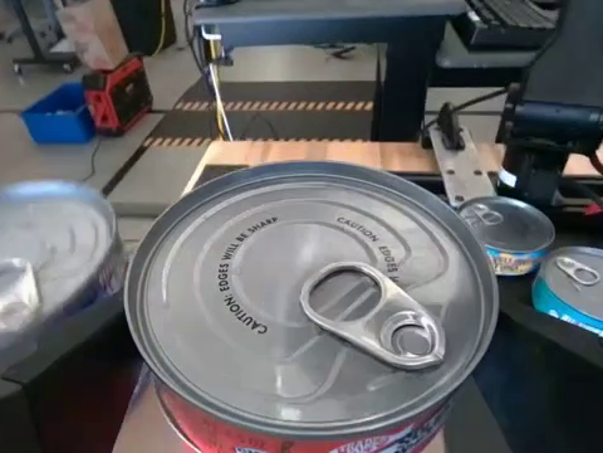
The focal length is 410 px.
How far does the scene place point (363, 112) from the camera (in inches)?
107.85

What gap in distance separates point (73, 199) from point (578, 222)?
0.474 meters

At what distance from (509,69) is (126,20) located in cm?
357.3

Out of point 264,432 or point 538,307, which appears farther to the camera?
point 538,307

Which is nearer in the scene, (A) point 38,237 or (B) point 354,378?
(B) point 354,378

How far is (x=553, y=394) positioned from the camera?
77 millimetres

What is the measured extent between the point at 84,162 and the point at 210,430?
2.561m

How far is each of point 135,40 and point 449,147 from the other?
146.66 inches

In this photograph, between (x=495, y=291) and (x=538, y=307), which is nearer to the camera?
(x=495, y=291)

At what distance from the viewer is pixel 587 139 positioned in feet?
1.258

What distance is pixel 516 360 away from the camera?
0.281 ft

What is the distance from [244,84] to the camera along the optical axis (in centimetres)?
319.2

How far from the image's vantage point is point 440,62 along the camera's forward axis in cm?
71.4

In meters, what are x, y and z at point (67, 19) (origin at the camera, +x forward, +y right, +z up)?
(2.174, -1.319, 1.164)

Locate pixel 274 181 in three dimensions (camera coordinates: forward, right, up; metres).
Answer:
(0.114, -0.008, 0.012)

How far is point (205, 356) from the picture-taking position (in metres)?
0.081

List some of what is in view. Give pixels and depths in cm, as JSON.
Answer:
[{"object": "red-labelled tin", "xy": [309, 302], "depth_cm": 8.9}]

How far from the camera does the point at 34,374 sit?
5.8 centimetres
